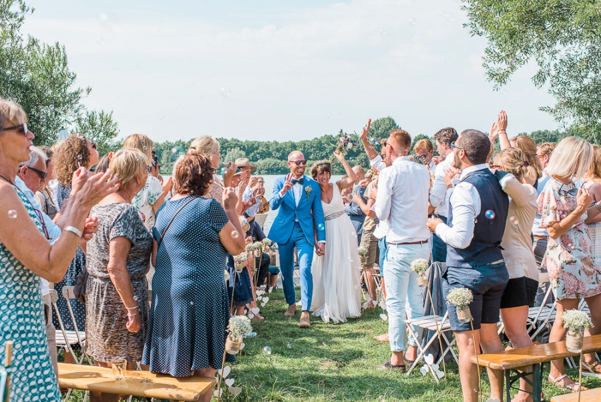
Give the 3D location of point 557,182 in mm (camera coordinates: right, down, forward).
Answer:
(2160, -157, 4191)

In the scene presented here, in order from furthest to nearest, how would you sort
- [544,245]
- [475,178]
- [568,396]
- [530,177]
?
1. [544,245]
2. [530,177]
3. [475,178]
4. [568,396]

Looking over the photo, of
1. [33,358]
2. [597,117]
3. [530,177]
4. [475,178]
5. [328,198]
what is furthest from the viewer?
[597,117]

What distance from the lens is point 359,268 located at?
24.3 feet

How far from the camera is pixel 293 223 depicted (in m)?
6.91

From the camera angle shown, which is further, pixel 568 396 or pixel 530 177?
pixel 530 177

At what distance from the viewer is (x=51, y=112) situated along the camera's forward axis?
2008 cm

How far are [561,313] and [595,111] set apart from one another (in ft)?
33.7

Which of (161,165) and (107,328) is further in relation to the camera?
(161,165)

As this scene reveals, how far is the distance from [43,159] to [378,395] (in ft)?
10.4

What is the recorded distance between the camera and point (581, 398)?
2816mm

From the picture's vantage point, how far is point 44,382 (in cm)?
212

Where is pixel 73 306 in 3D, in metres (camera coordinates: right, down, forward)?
(-1.89, 0.88, 4.16)

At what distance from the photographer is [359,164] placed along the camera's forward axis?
9328 millimetres

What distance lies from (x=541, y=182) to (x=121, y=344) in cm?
457

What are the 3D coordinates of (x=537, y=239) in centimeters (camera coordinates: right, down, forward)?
(260, 42, 548)

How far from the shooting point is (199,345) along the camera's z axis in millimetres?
3131

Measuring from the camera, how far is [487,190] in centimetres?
345

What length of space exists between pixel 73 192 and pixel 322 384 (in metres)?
3.01

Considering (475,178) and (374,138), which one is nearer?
(475,178)

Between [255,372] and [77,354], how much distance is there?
5.68 feet

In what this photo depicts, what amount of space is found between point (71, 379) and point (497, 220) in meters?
3.00

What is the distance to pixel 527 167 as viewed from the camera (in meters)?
4.19
